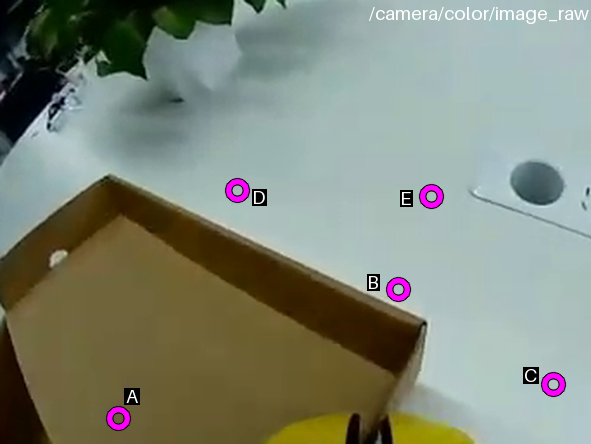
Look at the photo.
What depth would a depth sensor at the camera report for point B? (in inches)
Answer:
8.5 inches
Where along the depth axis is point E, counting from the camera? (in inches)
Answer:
9.7 inches
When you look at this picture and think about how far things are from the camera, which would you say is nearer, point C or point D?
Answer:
Point C
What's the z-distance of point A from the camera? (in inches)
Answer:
6.3 inches
